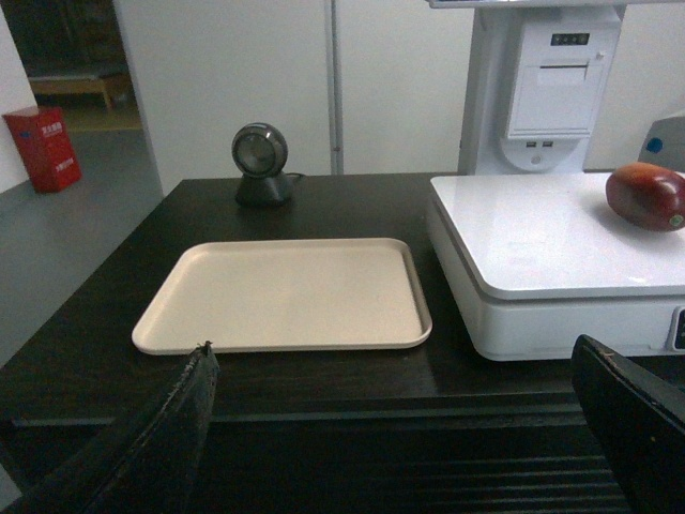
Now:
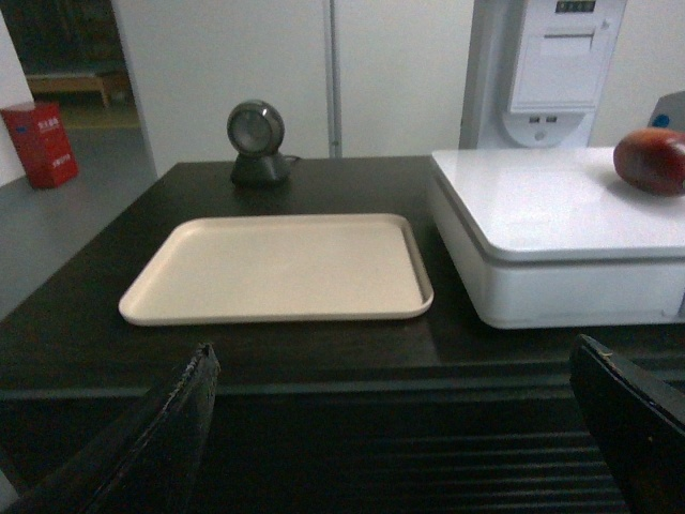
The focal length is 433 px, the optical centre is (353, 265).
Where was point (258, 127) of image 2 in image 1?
[262, 149]
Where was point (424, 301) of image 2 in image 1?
[423, 331]
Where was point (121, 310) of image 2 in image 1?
[134, 338]
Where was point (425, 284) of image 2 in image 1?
[424, 313]
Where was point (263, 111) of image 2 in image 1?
[267, 134]
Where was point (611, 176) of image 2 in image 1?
[603, 206]
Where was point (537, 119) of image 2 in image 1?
[534, 144]
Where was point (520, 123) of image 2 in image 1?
[518, 148]
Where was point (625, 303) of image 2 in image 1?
[614, 338]
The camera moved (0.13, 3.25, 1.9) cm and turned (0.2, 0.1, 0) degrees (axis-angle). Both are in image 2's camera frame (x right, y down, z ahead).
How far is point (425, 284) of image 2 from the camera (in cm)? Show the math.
In image 1: (424, 313)
Lens distortion: small
With the camera's turn undone = (424, 313) rotated by (-0.2, -0.1, 0) degrees = (423, 315)
Parallax in y = 315 - 284 = 31 px
Pixels from centre = 315 - 265 = 50 px
Depth = (focal length · move down - pixels from centre · move ahead) / parallax = (433 · 3.25 - 50 · 1.9) / 31 = (1407.25 - 95) / 31 = 1312.25 / 31 = 42.3 cm
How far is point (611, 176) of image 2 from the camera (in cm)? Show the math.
In image 1: (603, 206)
Lens distortion: small
With the camera's turn undone = (603, 206) rotated by (-0.2, -0.1, 0) degrees = (602, 208)
Parallax in y = 208 - 176 = 32 px
Pixels from centre = 208 - 265 = -57 px
Depth = (focal length · move down - pixels from centre · move ahead) / parallax = (433 · 3.25 - (-57) · 1.9) / 32 = (1407.25 - (-108.3)) / 32 = 1515.55 / 32 = 47.4 cm
